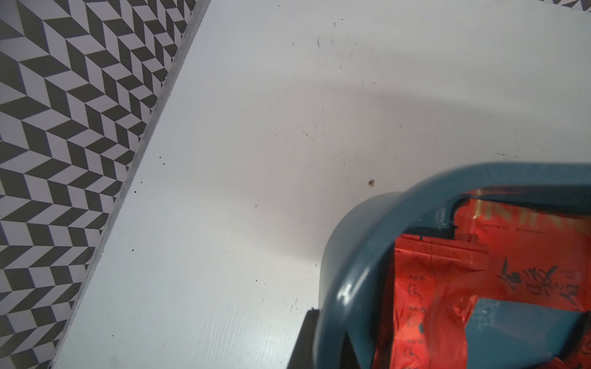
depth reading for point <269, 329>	0.258 metres
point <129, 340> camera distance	0.260 metres
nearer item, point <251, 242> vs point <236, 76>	point <251, 242>
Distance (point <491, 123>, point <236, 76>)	0.400 metres
